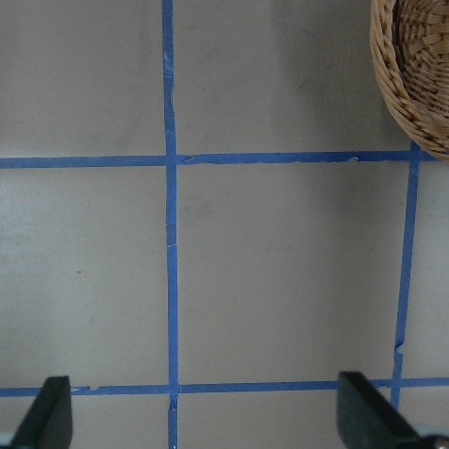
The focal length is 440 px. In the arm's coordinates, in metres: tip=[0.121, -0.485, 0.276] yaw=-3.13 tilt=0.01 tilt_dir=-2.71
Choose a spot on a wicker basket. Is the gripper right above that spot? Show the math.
Wicker basket: pixel (419, 37)
Where the gripper would land: (178, 255)
Offset right in the image ≈ 0.222 m
Offset up in the image ≈ 0.196 m
Image right, in the arm's axes = (cos(yaw), sin(yaw)) = (cos(-3.13), sin(-3.13)) = (-1.000, -0.012)
Image up, in the arm's axes = (-sin(yaw), cos(yaw)) = (0.012, -1.000)
Move = offset right × image right + offset up × image up = 0.222 × (-1.000, -0.012) + 0.196 × (0.012, -1.000) = (-0.220, -0.199) m
New position = tip + move = (0.121, -0.485) + (-0.220, -0.199) = (-0.099, -0.684) m
Length of the move = √((-0.220)² + (-0.199)²) = 0.297 m
Lined up (within 0.02 m)? 0.297 ≥ 0.02, so no
